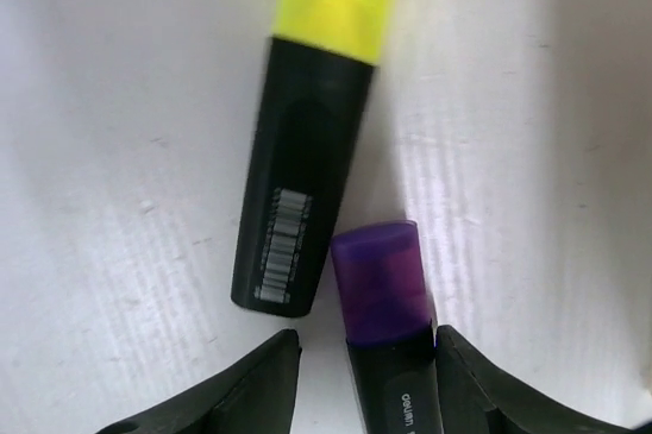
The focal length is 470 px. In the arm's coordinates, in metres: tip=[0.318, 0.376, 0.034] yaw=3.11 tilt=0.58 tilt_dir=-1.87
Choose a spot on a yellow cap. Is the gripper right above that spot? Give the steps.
Yellow cap: pixel (339, 20)
Going straight down, the gripper lands at: (366, 337)
Error right in the picture: about -0.006 m
Error up in the picture: about 0.088 m
Picture right, in the arm's axes = (cos(yaw), sin(yaw)) = (cos(3.11), sin(3.11)) = (-1.000, 0.032)
Picture up, in the arm's axes = (-sin(yaw), cos(yaw)) = (-0.032, -1.000)
Move = error right * picture right + error up * picture up = -0.006 * (-1.000, 0.032) + 0.088 * (-0.032, -1.000) = (0.003, -0.088) m
Goal = tip + move = (0.318, 0.376) + (0.003, -0.088) = (0.321, 0.288) m
Distance to move = sqrt(0.003^2 + (-0.088)^2) = 0.088 m
Lined up (within 0.02 m)? 0.088 >= 0.02, so no
